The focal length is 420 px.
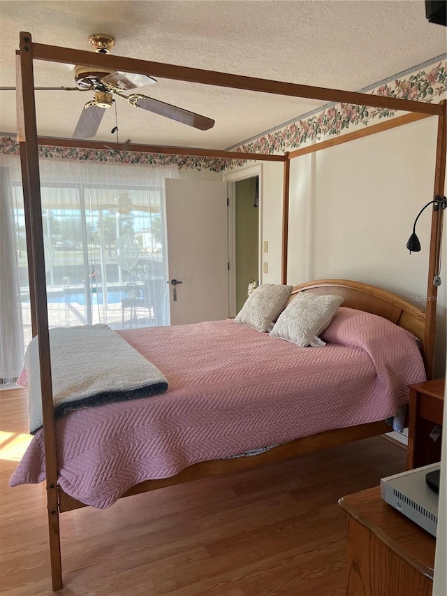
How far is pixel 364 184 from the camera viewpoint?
3.07 metres

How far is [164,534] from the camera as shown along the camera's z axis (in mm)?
2057

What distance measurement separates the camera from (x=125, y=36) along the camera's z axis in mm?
2203

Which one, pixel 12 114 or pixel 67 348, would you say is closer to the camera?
pixel 67 348

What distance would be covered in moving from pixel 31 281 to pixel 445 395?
2403 millimetres

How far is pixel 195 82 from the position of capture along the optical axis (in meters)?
1.68

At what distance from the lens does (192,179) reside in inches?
197

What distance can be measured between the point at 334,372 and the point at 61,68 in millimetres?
2372

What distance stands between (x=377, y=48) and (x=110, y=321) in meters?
3.50

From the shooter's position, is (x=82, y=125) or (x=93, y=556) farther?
(x=82, y=125)

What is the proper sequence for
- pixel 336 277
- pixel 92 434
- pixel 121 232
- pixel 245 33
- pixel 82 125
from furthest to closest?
pixel 121 232
pixel 336 277
pixel 82 125
pixel 245 33
pixel 92 434

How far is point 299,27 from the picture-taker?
2084 mm

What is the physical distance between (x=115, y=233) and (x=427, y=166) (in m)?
3.12

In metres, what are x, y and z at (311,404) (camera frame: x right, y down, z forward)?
(0.44, 0.53, 2.12)

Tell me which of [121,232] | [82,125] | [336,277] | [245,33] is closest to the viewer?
[245,33]

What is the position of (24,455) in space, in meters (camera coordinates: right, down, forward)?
(-0.80, 0.63, 1.71)

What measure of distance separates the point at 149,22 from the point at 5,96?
5.05ft

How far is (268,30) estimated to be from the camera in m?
2.11

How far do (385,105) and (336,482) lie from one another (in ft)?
6.78

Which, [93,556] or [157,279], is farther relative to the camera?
[157,279]

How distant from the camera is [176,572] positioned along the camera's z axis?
1819mm

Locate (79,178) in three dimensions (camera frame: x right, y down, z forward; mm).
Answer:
(-1480, -1232, 4363)

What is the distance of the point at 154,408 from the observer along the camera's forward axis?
1.81 m
